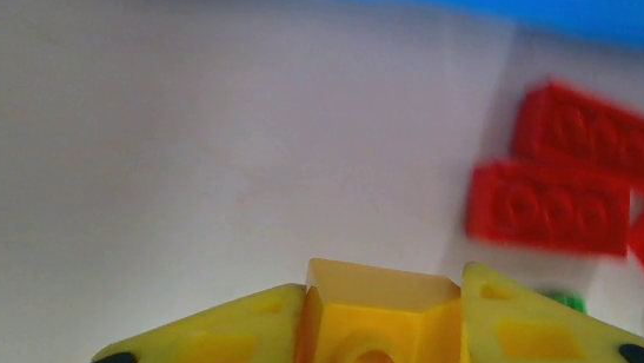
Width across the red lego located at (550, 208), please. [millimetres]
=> Around 32 millimetres, I'd say.
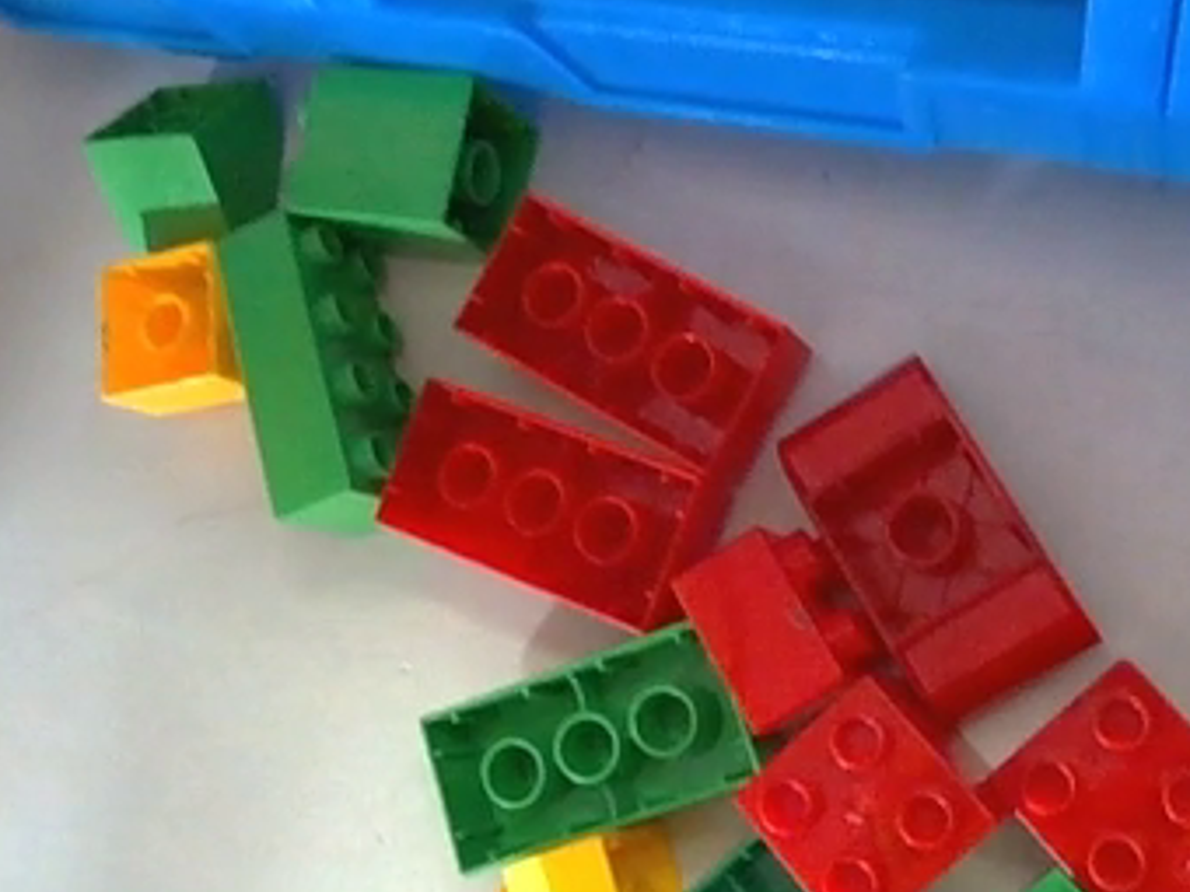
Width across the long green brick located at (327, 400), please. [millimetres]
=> Around 31 millimetres, I'd say.
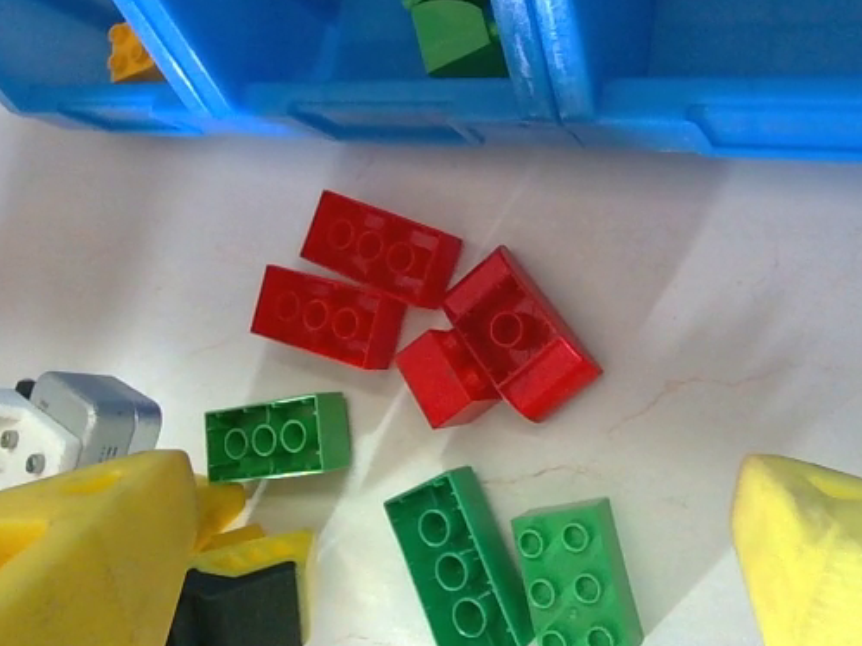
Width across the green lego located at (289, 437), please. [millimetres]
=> Around 31 millimetres, I'd say.
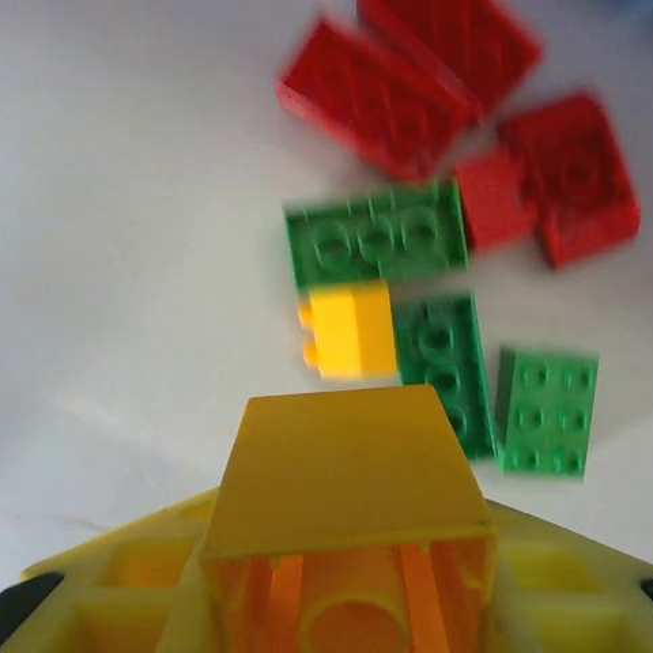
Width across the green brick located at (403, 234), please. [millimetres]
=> Around 31 millimetres, I'd say.
